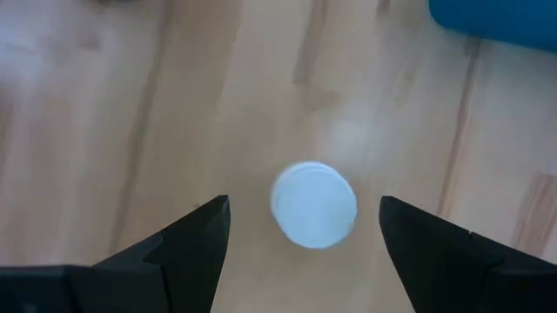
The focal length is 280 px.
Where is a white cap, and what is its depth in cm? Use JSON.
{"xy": [314, 209], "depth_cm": 12.7}
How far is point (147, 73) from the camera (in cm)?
19.5
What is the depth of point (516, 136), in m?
0.195
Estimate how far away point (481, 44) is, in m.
0.193
